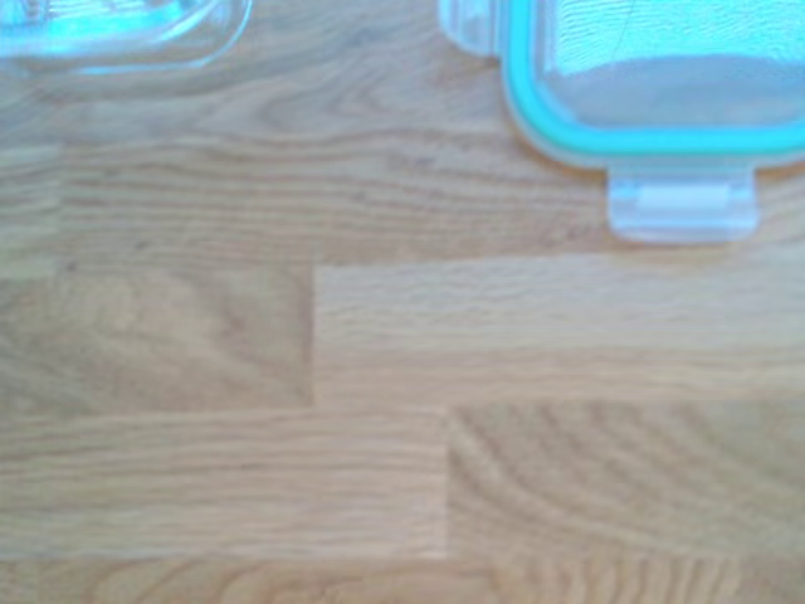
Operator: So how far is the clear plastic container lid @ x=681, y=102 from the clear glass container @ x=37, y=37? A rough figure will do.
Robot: 25 cm
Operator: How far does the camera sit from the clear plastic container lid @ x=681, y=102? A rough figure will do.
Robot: 27 cm
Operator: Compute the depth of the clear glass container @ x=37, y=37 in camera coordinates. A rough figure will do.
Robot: 30 cm
